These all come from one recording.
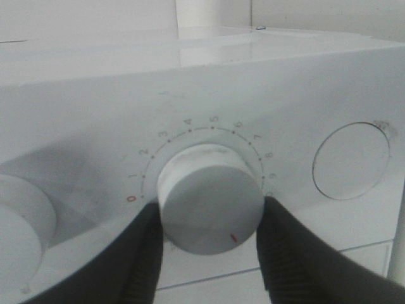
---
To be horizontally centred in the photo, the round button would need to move left.
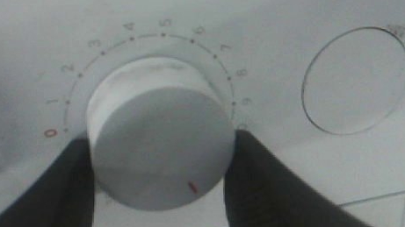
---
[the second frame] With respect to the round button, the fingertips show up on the left side of the frame.
